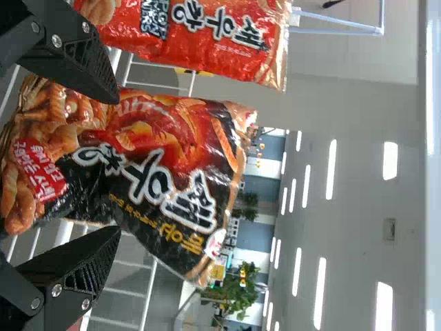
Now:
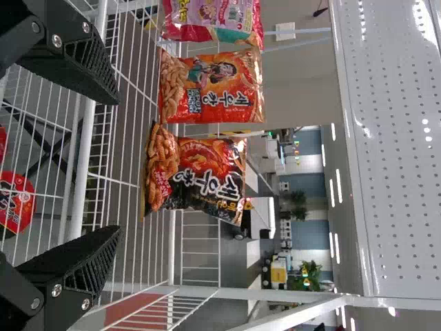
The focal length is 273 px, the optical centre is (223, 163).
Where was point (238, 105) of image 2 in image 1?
[242, 42]
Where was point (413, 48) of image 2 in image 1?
out of view
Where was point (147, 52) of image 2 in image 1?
out of view
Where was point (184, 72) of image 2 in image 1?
out of view
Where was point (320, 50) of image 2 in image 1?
[320, 45]
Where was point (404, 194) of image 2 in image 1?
out of view
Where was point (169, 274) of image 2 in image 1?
out of view
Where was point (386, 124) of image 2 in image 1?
out of view
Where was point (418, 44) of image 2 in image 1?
out of view
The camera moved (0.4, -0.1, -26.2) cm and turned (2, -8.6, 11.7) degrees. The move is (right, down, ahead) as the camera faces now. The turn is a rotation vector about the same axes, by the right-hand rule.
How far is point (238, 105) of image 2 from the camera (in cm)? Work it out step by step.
In image 1: (242, 42)
Lens distortion: small
With the camera's turn undone = (242, 42) rotated by (-2, 8.6, -11.7) degrees = (259, 46)
Parallax in y = 46 - 105 = -59 px
Pixels from centre = 46 - 163 = -117 px
Depth = (focal length * move down - pixels from centre * move ahead) / parallax = (273 * (-0.1) - (-117) * (-26.2)) / (-59) = (-27.3 - 3065.4) / (-59) = -3092.7 / (-59) = 52.4 cm
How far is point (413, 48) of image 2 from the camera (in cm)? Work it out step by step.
In image 1: out of view, so can't triangulate
Estimated depth: about 50.5 cm
